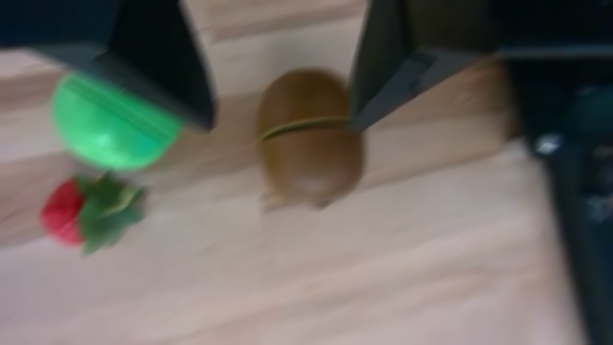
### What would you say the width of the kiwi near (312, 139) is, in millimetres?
52 millimetres

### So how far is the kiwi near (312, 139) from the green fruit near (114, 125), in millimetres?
82 millimetres

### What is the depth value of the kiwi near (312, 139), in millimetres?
138 millimetres

